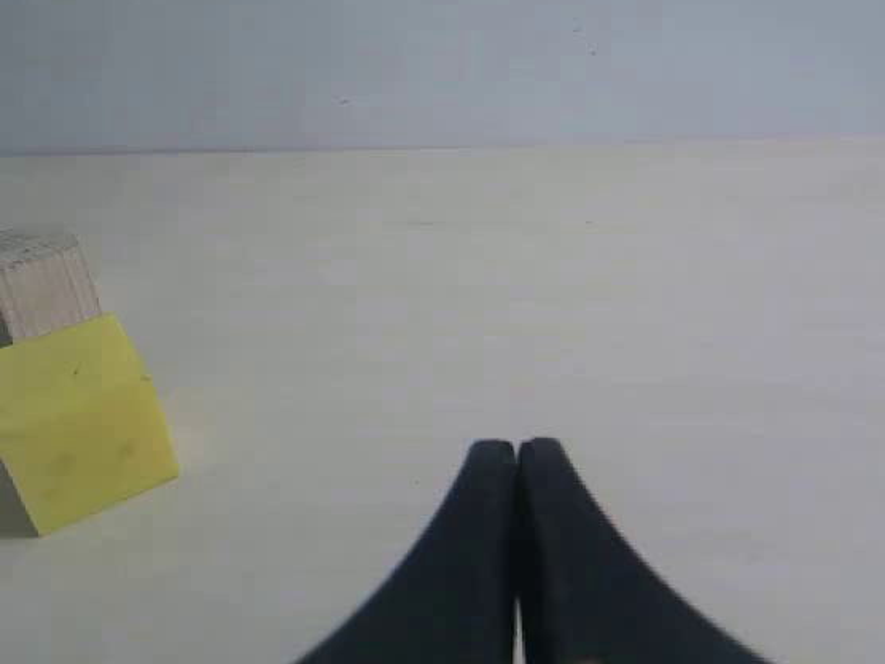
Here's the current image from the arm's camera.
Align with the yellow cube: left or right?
left

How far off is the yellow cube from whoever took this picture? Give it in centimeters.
around 32.8cm

